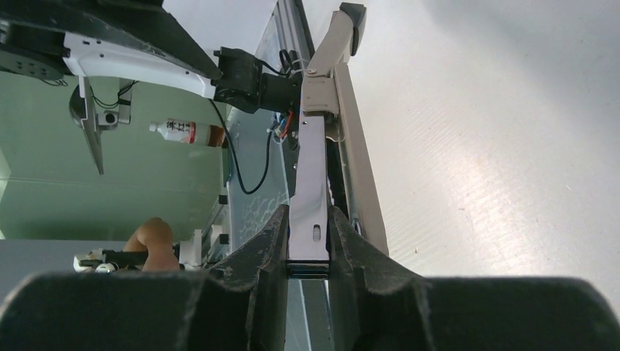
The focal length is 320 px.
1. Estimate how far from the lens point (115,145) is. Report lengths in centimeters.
151.7
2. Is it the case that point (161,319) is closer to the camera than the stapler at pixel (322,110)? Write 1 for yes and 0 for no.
1
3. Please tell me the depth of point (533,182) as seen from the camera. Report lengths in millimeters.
217
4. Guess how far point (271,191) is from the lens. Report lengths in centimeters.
62.8
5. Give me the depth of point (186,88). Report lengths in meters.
0.484
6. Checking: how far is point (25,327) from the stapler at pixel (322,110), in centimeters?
15.9
